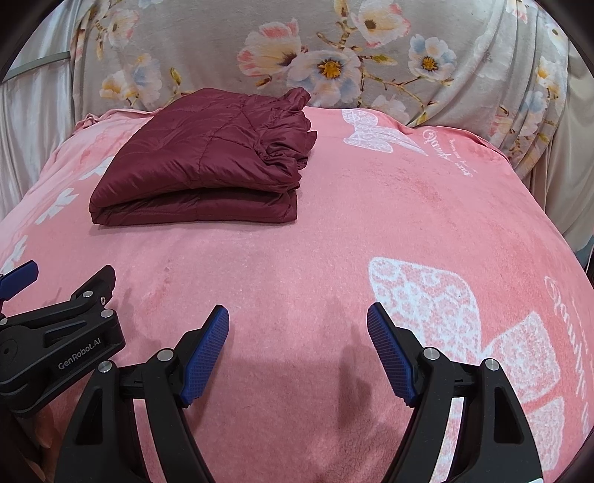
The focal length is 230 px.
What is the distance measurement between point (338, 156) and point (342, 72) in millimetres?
371

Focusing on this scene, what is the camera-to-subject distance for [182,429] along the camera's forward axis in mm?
40

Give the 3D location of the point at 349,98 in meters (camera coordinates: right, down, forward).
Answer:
(0.152, -0.457, 0.574)

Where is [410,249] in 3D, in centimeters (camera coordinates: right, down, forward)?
(10.7, 0.0, 20.1)

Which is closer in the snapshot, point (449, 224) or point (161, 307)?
point (161, 307)

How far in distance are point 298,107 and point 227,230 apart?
0.183m

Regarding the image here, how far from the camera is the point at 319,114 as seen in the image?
0.551 meters

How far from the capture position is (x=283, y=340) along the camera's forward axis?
130 mm

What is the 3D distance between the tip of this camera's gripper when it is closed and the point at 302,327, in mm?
15

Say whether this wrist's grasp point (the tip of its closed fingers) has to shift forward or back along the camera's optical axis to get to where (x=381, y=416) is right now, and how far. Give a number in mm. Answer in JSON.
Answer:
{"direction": "back", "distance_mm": 35}

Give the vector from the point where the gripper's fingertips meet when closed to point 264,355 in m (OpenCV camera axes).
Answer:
(-0.021, 0.025, -0.007)

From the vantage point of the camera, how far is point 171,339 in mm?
122

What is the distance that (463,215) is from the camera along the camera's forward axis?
261mm

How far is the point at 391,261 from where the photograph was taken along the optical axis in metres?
0.187

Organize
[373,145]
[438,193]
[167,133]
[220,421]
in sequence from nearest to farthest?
[220,421] < [167,133] < [438,193] < [373,145]

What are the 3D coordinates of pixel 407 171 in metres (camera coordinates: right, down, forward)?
(0.187, -0.135, 0.349)

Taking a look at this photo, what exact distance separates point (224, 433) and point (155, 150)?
25.7 centimetres

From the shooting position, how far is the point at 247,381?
0.109m

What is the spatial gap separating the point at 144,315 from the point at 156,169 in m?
0.129

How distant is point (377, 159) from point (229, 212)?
0.296 meters

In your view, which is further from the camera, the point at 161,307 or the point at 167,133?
the point at 167,133

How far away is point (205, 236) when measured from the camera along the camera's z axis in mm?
198

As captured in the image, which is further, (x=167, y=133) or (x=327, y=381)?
(x=167, y=133)

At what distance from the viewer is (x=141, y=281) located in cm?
15.2

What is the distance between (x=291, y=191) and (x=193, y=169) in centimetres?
10.5

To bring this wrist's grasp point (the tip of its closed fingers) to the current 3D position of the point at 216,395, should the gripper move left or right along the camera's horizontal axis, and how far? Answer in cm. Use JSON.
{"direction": "left", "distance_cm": 4.6}

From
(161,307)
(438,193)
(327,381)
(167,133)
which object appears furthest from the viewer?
(438,193)
